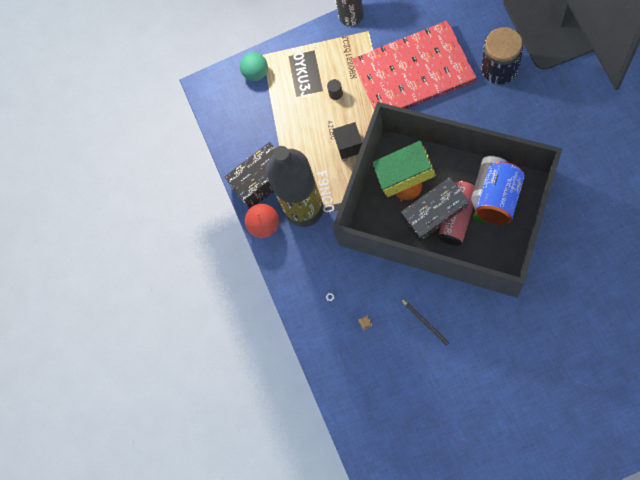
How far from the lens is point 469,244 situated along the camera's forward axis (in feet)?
5.964

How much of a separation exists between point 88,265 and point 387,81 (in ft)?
3.784

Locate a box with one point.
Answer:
[434,209]

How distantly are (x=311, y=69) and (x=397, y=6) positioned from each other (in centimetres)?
25.9

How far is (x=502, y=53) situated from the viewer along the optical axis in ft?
5.973

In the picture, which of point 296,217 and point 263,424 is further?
point 263,424

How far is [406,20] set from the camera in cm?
200.7

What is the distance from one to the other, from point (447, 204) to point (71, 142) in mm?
1464

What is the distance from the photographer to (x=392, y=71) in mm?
1948

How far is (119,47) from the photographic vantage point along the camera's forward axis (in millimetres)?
2795

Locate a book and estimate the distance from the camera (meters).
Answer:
(415, 68), 1.943 meters

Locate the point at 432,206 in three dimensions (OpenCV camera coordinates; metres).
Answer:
(0.230, -0.068, 1.727)

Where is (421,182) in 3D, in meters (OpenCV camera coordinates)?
(0.221, -0.125, 1.836)

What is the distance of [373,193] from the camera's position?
6.170 feet

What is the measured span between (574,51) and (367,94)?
0.478 metres

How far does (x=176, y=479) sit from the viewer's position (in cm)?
234.3

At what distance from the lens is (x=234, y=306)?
2.474 metres

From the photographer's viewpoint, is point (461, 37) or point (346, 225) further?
point (461, 37)

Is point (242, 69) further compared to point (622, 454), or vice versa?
point (242, 69)
